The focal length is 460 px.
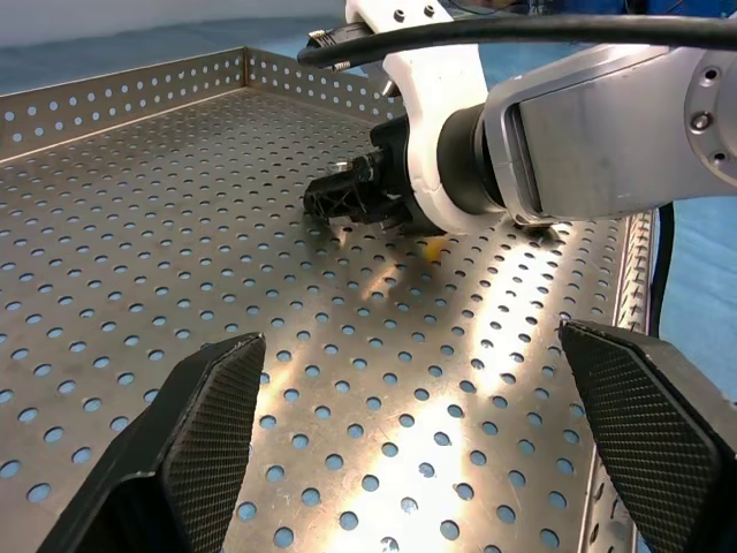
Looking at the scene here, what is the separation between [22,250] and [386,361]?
8.00 inches

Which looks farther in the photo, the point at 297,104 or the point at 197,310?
the point at 297,104

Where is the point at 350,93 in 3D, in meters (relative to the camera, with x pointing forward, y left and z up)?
(0.439, 0.020, 0.175)

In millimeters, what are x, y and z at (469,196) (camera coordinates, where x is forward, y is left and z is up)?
(206, -44, 36)

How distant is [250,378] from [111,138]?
340 millimetres

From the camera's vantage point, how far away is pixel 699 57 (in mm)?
127

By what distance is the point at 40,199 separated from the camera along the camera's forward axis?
11.00 inches

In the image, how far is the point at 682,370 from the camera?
2.91 inches

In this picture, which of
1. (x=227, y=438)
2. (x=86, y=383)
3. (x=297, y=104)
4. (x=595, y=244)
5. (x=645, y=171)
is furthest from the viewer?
(x=297, y=104)

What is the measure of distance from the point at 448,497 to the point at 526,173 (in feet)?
0.41

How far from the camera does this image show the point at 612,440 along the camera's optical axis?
3.34 inches

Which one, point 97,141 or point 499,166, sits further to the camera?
point 97,141

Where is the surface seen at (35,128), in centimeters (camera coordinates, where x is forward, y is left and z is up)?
(32.3, 23.9, 10.5)

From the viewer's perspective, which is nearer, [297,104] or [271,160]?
[271,160]

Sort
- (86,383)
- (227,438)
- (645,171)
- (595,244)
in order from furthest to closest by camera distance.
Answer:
1. (595,244)
2. (86,383)
3. (645,171)
4. (227,438)

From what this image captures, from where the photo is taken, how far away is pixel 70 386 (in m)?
0.18

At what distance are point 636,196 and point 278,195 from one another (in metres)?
0.22

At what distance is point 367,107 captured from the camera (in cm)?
43.9

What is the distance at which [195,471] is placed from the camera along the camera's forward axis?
0.07 meters

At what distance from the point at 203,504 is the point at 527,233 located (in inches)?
11.03

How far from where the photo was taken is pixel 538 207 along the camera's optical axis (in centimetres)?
18.0

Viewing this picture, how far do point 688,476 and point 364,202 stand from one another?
0.667ft

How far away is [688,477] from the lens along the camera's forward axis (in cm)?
6.5
